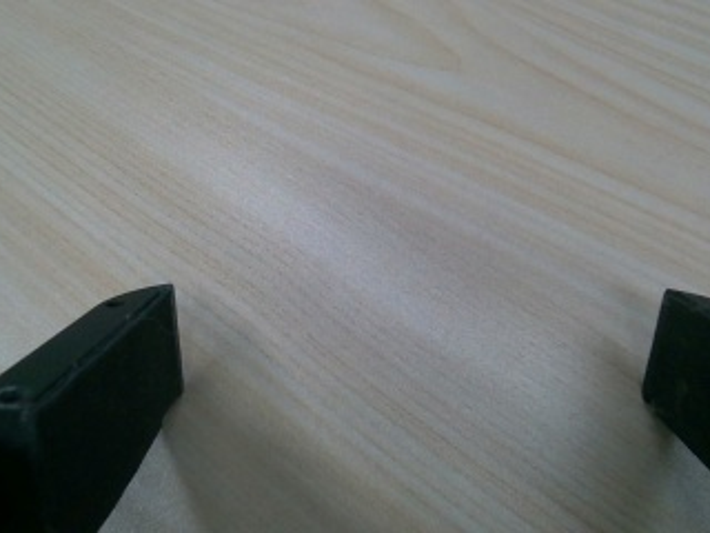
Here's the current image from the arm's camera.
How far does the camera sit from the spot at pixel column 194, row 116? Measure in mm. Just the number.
132

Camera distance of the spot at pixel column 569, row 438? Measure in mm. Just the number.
94

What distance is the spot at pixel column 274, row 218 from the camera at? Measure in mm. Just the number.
117

